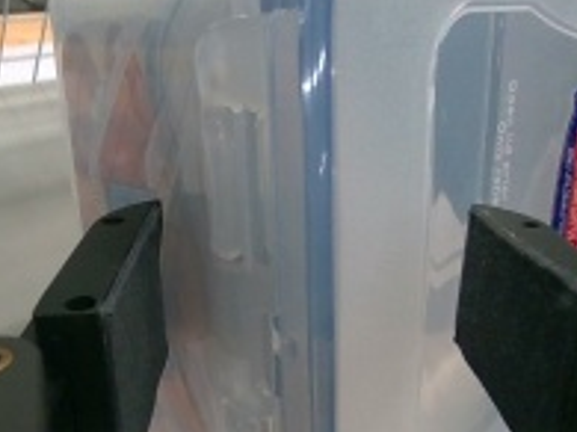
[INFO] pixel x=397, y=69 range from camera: 0.10 meters
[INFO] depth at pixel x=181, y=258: 0.12 meters
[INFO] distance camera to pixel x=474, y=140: 0.14 meters
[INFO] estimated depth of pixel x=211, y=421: 0.13 meters
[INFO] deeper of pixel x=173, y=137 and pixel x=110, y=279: pixel x=173, y=137
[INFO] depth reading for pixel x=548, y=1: 0.16 meters
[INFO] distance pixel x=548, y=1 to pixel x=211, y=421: 0.12 meters
